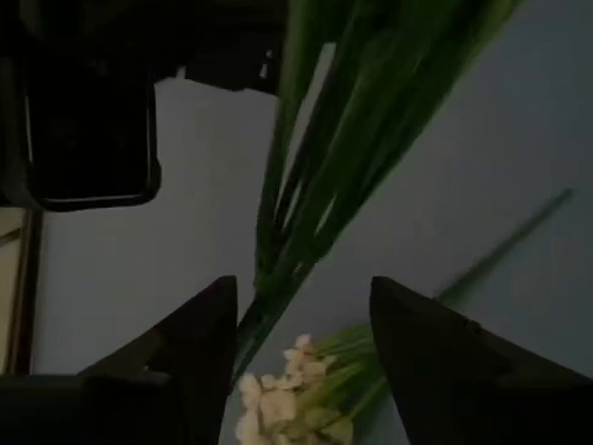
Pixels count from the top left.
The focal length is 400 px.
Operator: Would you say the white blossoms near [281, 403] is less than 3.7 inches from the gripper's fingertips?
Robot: No
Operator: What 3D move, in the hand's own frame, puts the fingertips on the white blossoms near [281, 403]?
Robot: 0.3 inches left, 6.7 inches down and 5.4 inches forward
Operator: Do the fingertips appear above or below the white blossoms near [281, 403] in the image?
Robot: Above
